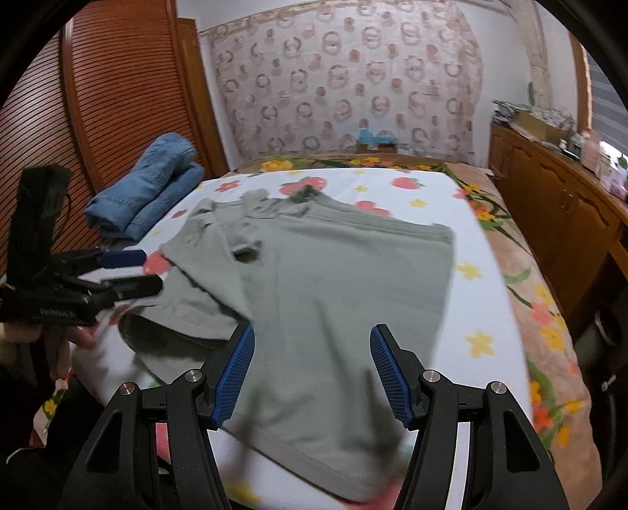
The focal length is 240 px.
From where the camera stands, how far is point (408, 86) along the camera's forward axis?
4.582ft

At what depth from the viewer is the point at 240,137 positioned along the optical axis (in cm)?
202.6

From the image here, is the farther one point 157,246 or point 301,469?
point 157,246

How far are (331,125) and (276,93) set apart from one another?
55.4 cm

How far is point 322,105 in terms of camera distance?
1689mm

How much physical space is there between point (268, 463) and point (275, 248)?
0.205 metres

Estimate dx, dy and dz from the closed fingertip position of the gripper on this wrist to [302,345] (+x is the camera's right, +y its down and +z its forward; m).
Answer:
(-0.006, 0.016, 0.041)

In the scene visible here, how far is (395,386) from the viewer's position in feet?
0.266

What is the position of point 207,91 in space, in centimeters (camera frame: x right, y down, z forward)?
(-85.7, -150.1, 157.0)

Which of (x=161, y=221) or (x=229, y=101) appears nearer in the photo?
(x=161, y=221)

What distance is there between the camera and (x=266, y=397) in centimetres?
14.1

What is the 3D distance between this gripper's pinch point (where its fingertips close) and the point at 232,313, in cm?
8.9

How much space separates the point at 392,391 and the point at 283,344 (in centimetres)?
10.2

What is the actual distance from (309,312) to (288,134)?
2.117 m

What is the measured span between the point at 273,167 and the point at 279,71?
109.2cm

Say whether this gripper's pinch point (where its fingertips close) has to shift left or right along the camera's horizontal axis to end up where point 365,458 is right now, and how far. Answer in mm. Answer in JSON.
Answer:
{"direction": "right", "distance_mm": 30}

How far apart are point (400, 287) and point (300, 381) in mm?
115

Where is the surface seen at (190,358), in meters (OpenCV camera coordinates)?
(-0.091, 0.068, 0.169)

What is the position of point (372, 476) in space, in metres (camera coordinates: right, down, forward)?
(0.034, 0.110, 0.096)

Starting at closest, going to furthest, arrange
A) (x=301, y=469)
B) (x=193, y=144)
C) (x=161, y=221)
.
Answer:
(x=301, y=469) → (x=161, y=221) → (x=193, y=144)

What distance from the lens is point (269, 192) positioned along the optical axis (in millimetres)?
411

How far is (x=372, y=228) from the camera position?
275mm

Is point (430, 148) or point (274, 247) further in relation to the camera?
point (430, 148)

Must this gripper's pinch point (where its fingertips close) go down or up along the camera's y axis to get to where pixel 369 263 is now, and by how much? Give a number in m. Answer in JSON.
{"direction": "up", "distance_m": 0.043}

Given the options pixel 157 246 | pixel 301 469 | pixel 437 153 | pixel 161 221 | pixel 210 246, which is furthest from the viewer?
pixel 437 153

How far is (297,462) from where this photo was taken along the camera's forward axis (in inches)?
4.22

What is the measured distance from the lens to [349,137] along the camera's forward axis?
1.824m
